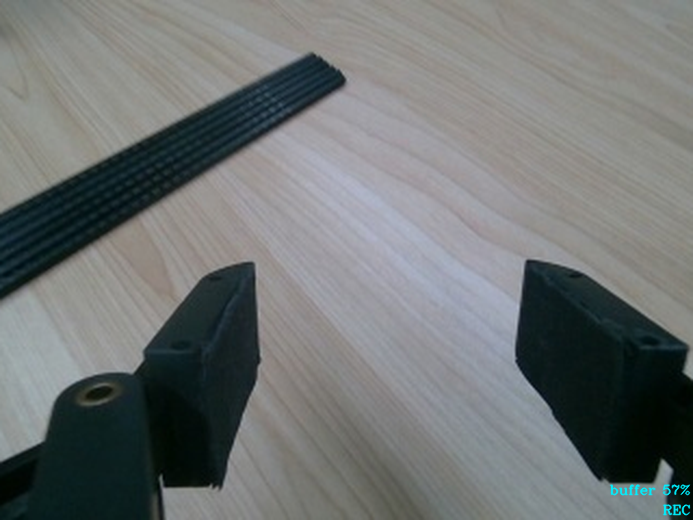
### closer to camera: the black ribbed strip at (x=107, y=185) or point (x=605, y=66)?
The black ribbed strip at (x=107, y=185).

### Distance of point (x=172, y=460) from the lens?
7.0 cm.

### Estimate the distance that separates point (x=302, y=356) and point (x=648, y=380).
11.3 cm.

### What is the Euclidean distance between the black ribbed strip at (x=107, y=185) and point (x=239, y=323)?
14.3 cm.

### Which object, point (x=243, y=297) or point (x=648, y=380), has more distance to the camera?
Point (x=243, y=297).

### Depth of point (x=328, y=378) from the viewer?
15.9 cm.

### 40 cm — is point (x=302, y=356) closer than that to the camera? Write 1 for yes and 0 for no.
1

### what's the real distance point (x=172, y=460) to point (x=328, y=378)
9.2 cm.

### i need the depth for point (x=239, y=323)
8.7 cm.

